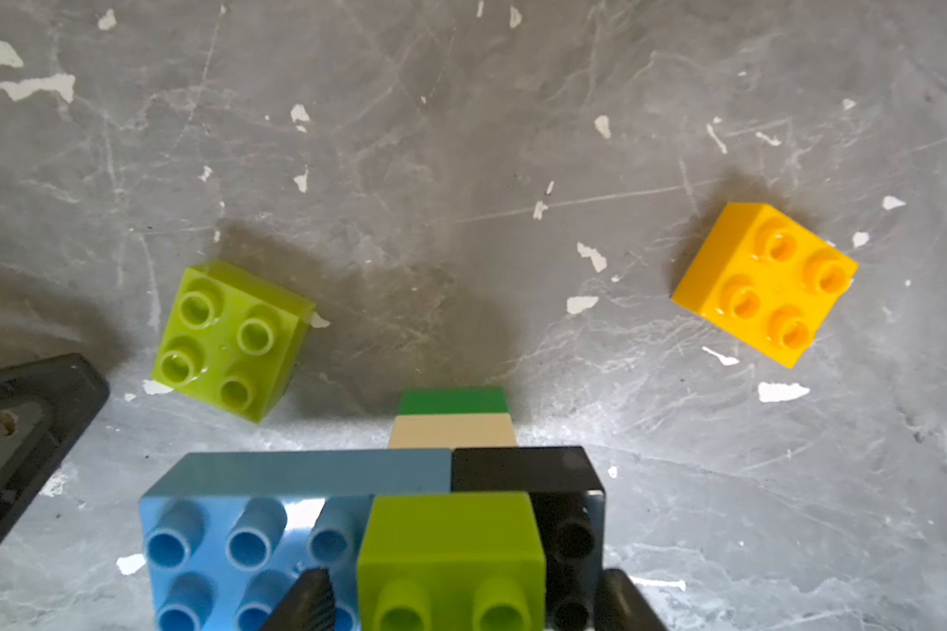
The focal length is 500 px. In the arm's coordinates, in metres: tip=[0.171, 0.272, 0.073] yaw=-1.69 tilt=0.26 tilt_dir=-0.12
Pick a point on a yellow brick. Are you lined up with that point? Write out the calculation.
Yellow brick: at (765, 283)
Spot straight below the gripper: (459, 593)
Error right in the picture ≈ 0.083 m
Error up in the picture ≈ 0.048 m
Picture right, in the arm's axes = (cos(yaw), sin(yaw)) = (cos(-1.69), sin(-1.69)) = (-0.119, -0.993)
Picture up, in the arm's axes = (-sin(yaw), cos(yaw)) = (0.993, -0.119)
Move = error right × picture right + error up × picture up = 0.083 × (-0.119, -0.993) + 0.048 × (0.993, -0.119) = (0.038, -0.088) m
Goal = tip + move = (0.171, 0.272) + (0.038, -0.088) = (0.209, 0.184) m
Length of the move = √(0.038² + (-0.088)²) = 0.096 m
Lined up (within 0.02 m)? 0.096 ≥ 0.02, so no
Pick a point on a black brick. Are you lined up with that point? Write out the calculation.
Black brick: at (530, 469)
Spot straight below the gripper: (459, 593)
Error right in the picture ≈ 0.015 m
Error up in the picture ≈ 0.015 m
Picture right, in the arm's axes = (cos(yaw), sin(yaw)) = (cos(-1.69), sin(-1.69)) = (-0.119, -0.993)
Picture up, in the arm's axes = (-sin(yaw), cos(yaw)) = (0.993, -0.119)
Move = error right × picture right + error up × picture up = 0.015 × (-0.119, -0.993) + 0.015 × (0.993, -0.119) = (0.013, -0.017) m
Goal = tip + move = (0.171, 0.272) + (0.013, -0.017) = (0.184, 0.255) m
Length of the move = √(0.013² + (-0.017)²) = 0.021 m
Lined up (within 0.02 m)? 0.021 ≥ 0.02, so no
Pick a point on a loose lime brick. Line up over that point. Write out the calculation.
Loose lime brick: at (231, 338)
Spot straight below the gripper: (459, 593)
Error right in the picture ≈ -0.061 m
Error up in the picture ≈ 0.034 m
Picture right, in the arm's axes = (cos(yaw), sin(yaw)) = (cos(-1.69), sin(-1.69)) = (-0.119, -0.993)
Picture up, in the arm's axes = (-sin(yaw), cos(yaw)) = (0.993, -0.119)
Move = error right × picture right + error up × picture up = -0.061 × (-0.119, -0.993) + 0.034 × (0.993, -0.119) = (0.041, 0.057) m
Goal = tip + move = (0.171, 0.272) + (0.041, 0.057) = (0.212, 0.329) m
Length of the move = √(0.041² + 0.057²) = 0.070 m
Lined up to begin with (within 0.02 m)? 0.070 ≥ 0.02, so no
